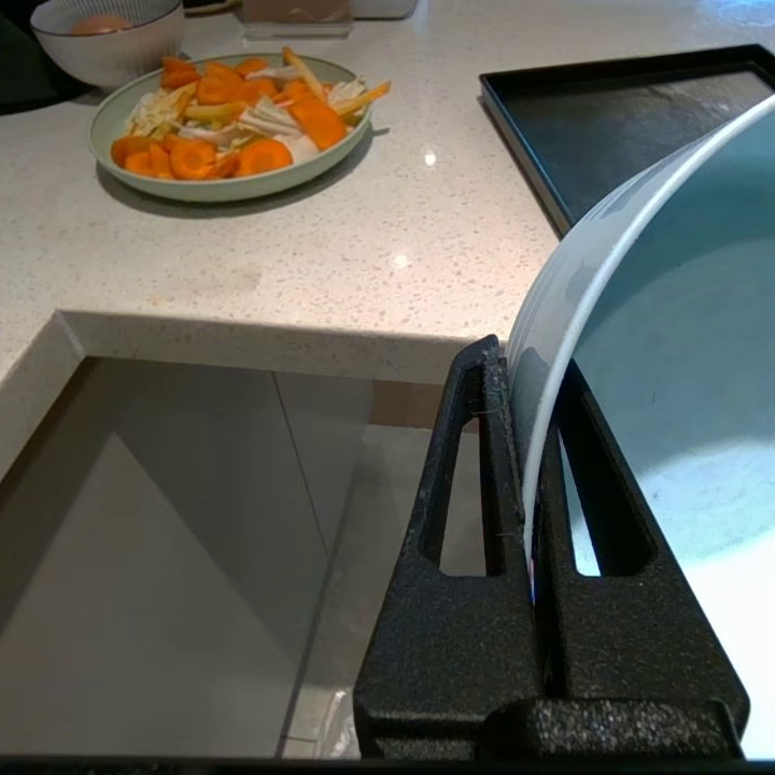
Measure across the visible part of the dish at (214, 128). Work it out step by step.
Actual size ≈ 18.9 cm
Edge pixels: (89, 141), (368, 114)
Size in pixels = √((368 − 89)² + (141 − 114)²) = 280 px
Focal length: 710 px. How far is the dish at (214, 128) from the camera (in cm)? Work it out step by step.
Distance from the camera = focal length × actual size ÷ size in pixels = 710 × 18.9 ÷ 280 = 47.9 cm
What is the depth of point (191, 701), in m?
0.651
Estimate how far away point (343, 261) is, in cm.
42.0
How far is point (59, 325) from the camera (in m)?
0.398
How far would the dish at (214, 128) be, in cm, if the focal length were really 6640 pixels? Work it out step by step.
Distance from the camera = focal length × actual size ÷ size in pixels = 6640 × 18.9 ÷ 280 = 448.2 cm
